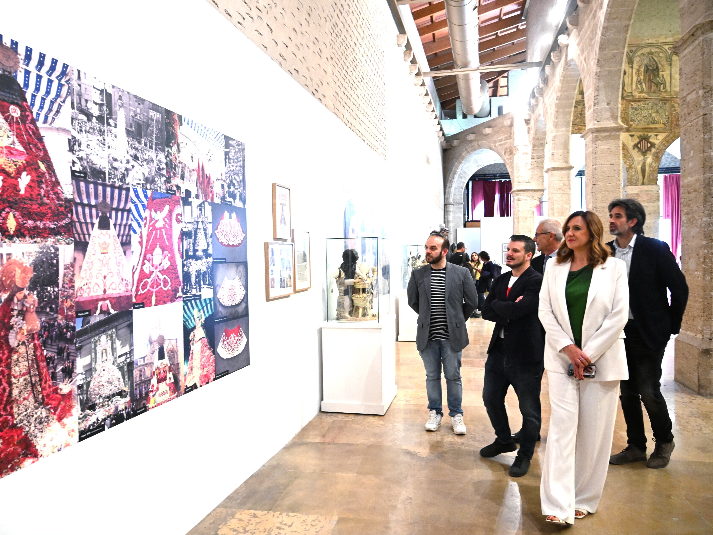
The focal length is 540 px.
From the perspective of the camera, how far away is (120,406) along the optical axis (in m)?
2.26

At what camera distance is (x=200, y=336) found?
9.50 feet

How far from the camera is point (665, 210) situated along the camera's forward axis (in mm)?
22975

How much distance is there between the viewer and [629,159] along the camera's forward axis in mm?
12247

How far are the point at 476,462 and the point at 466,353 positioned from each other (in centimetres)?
431

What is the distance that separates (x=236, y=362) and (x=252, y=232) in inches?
34.3

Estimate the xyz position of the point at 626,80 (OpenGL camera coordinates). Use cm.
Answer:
(526, 364, -1069)

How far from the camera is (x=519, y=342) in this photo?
3.55 meters

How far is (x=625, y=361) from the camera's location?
9.26 ft

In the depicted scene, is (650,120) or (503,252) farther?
(503,252)

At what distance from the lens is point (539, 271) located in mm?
4431

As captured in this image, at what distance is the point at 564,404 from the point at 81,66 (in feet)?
9.06

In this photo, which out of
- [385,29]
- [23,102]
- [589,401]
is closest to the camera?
[23,102]

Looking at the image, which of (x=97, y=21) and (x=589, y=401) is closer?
(x=97, y=21)

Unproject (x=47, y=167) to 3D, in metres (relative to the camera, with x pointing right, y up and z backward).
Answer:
(-1.10, 0.35, -1.86)

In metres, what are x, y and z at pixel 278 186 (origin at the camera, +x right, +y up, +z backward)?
(-0.59, 0.61, -4.03)

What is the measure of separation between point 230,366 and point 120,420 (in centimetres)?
101

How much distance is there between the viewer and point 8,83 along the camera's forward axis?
172cm

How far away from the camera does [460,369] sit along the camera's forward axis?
18.1ft

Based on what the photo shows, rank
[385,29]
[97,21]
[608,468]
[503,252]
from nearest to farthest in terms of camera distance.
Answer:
[97,21]
[608,468]
[385,29]
[503,252]

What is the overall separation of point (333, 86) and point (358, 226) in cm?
167

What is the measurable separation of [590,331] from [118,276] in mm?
2310

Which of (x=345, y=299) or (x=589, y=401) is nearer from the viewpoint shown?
(x=589, y=401)
